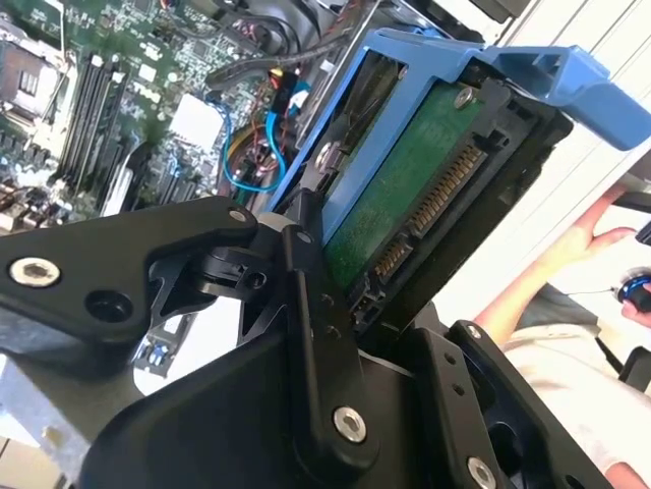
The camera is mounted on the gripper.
<question>Which object lies further away from the lens, the spot at [183, 172] or the spot at [217, 269]? Tell me briefly.</question>
<answer>The spot at [183, 172], I'd say.</answer>
<question>I'd like to know which is nearer the camera: the spot at [525, 348] or the spot at [165, 176]. Tell me briefly.</question>
<answer>The spot at [165, 176], by the look of it.</answer>
<question>What distance is there between the spot at [86, 281] and the spot at [165, 176]? [inches] Answer in a sentence.</question>
<answer>It's about 15.8 in.</answer>
<question>depth of the spot at [93, 112] relative to the spot at [382, 295], how much more
[inches] Answer in a sentence.</question>
<answer>The spot at [93, 112] is 11.1 in farther back.</answer>
<question>Kindly provide the distance between the spot at [183, 172] and the spot at [217, 269]. [inches] Tell me briefly.</question>
<answer>Looks like 14.4 in.</answer>
<question>Does the spot at [86, 281] lie beyond 6.4 in of the camera?</question>
<answer>no</answer>
<question>So how far is the spot at [93, 112] from the spot at [525, 348]? [inches] Tell me briefly.</question>
<answer>Close to 32.0 in.</answer>
